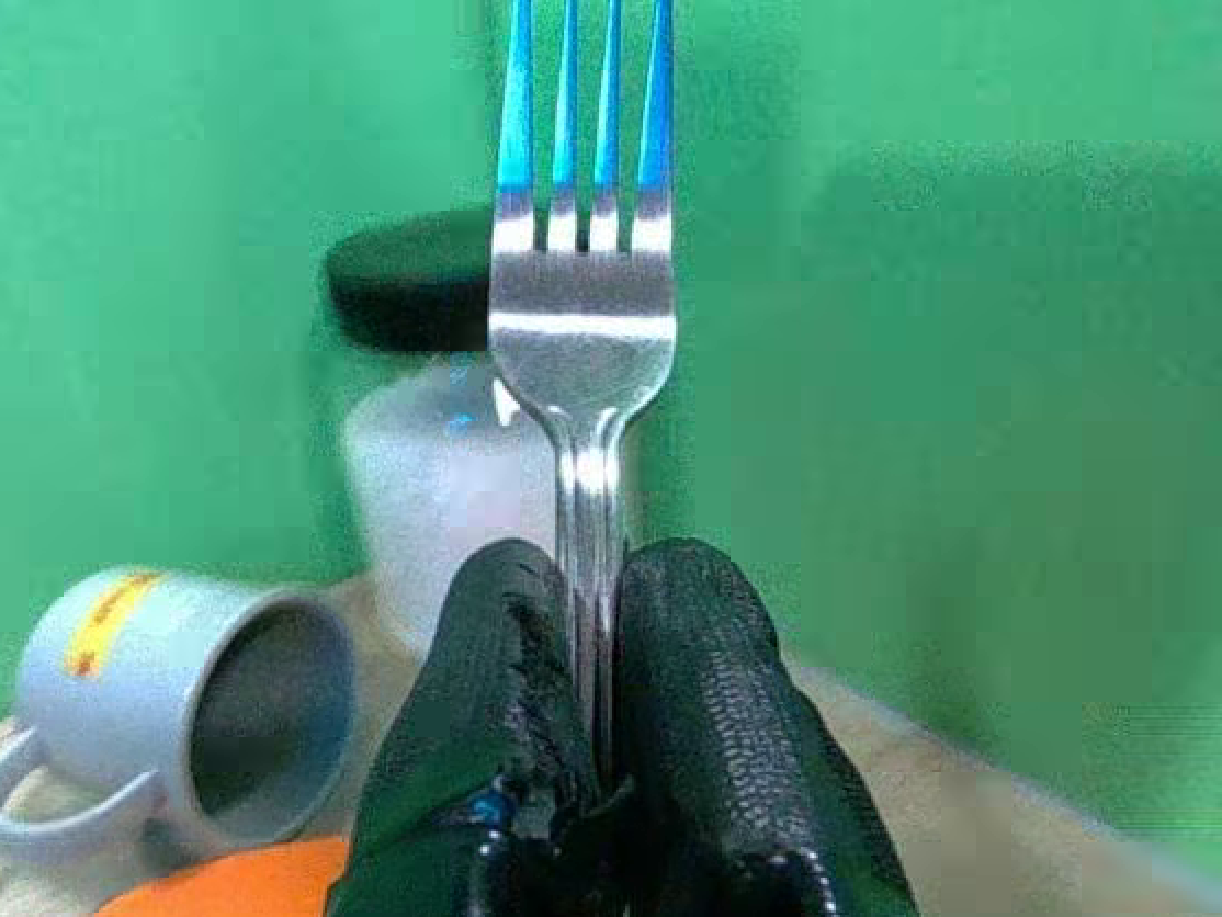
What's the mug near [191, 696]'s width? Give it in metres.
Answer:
~0.107 m
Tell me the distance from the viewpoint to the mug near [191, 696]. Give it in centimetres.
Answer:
~26.0 cm
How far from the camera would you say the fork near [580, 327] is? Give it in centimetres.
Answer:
~10.9 cm
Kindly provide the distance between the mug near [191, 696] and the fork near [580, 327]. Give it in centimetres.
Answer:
~19.8 cm
